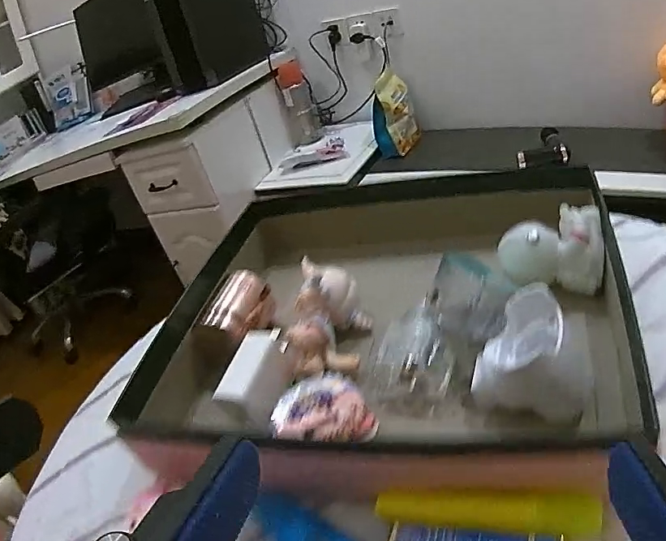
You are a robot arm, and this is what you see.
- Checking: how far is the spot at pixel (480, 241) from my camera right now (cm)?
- approx. 36.8 centimetres
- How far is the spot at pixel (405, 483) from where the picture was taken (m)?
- approx. 0.204 metres
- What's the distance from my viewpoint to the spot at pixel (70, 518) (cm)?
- approx. 27.1 centimetres
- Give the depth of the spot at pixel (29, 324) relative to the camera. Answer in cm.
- approx. 218.0 centimetres
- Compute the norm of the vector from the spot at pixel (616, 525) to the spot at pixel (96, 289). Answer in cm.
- approx. 213.3 centimetres
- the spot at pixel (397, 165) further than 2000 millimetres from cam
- no
